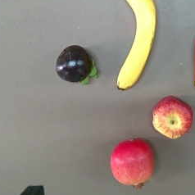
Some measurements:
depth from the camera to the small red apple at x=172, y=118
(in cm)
51.4 centimeters.
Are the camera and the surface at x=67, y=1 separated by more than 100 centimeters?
Nope.
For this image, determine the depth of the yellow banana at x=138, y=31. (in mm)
524 millimeters.
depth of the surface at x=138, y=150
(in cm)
55.0 centimeters.
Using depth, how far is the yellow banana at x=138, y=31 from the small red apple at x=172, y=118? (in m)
0.155 meters.
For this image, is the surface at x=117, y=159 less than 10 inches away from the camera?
Nope.
